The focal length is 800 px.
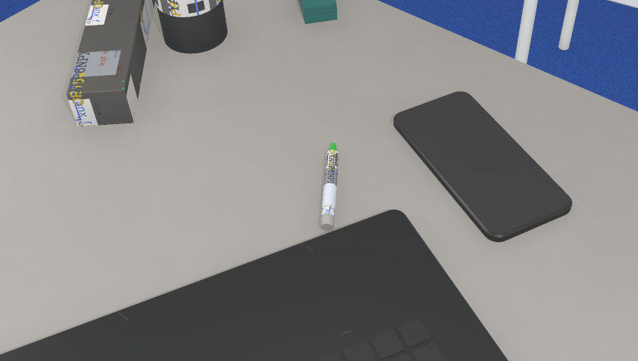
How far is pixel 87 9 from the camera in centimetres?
79.4

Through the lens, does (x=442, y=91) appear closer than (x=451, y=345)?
No

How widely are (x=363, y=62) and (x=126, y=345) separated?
13.27 inches

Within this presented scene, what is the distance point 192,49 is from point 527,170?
0.321 m

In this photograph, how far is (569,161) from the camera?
61.9 centimetres

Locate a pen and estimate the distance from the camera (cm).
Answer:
(329, 189), 59.7 cm

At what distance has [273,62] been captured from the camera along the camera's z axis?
2.367ft

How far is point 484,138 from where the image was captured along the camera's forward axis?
2.066ft

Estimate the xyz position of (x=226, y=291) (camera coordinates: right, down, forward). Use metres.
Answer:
(-0.061, 0.074, 0.534)

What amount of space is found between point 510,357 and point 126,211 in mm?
297

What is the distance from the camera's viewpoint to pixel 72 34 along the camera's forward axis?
2.511ft

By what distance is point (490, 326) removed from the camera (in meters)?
0.520

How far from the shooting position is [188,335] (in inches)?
20.14

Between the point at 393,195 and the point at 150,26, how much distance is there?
1.027ft

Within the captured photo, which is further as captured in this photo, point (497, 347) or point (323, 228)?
point (323, 228)

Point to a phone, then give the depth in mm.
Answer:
(482,166), 608 mm

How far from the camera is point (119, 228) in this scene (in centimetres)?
59.3

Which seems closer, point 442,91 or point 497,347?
point 497,347

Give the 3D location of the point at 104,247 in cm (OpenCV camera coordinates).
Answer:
(-15.5, 4.8, 58.1)
